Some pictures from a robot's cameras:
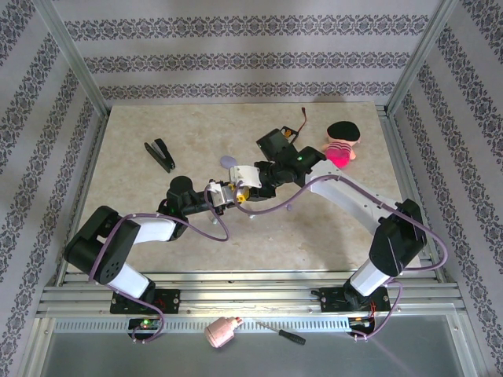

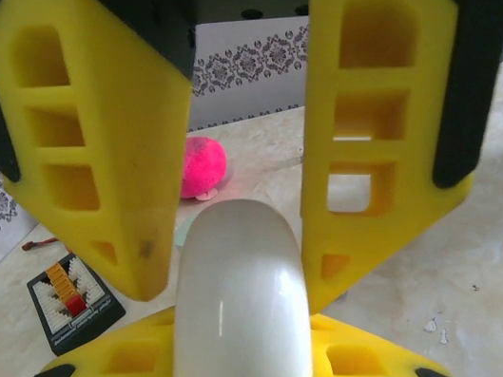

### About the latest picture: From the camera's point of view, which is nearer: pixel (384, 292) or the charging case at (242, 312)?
the charging case at (242, 312)

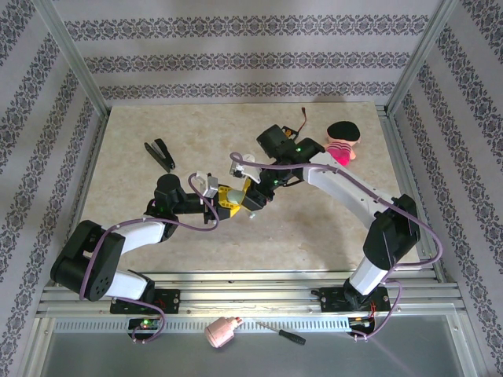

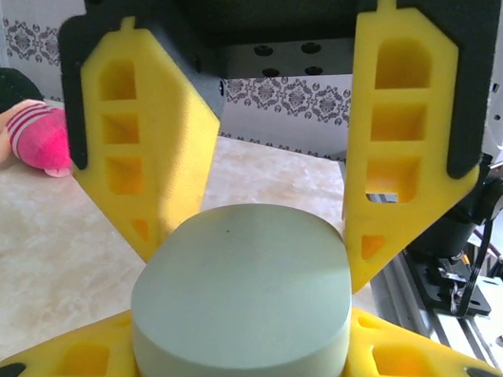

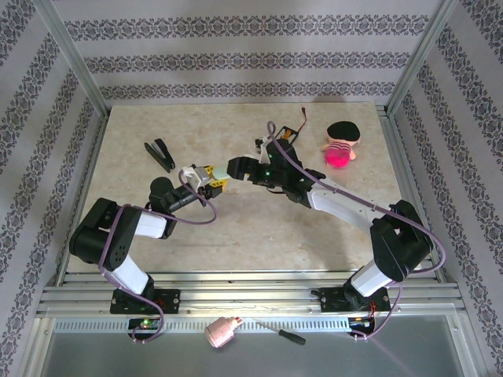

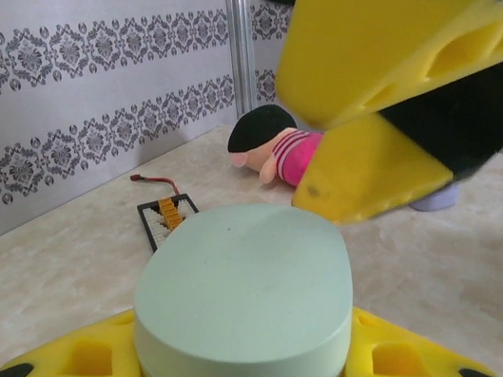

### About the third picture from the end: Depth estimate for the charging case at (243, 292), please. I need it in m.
0.066 meters

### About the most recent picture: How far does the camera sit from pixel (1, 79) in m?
0.445 meters

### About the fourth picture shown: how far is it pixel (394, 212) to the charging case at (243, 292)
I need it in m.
0.038 meters

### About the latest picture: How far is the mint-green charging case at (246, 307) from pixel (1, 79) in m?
0.516 meters

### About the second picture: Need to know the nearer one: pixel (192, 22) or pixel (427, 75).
pixel (427, 75)

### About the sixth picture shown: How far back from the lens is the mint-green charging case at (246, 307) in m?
0.058 meters

